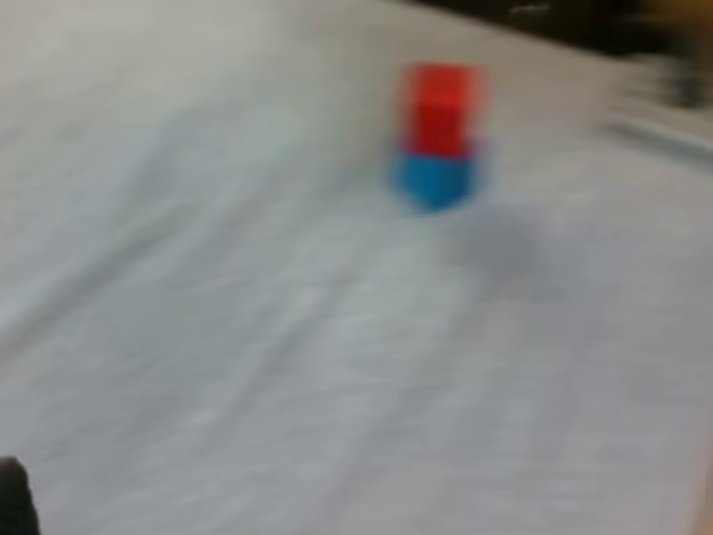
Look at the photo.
The point at x=39, y=240 appears at a camera distance of 22 in.
The red cube seen at x=440, y=108 lies at roughly 20 in from the camera.
The point at x=285, y=151 is at a depth of 24 in.
Relative to the camera, the blue cube seen at x=437, y=176 sits at a depth of 22 in.
When the point at x=331, y=231 and the point at x=452, y=36 are compared by camera distance, the farther is the point at x=452, y=36.
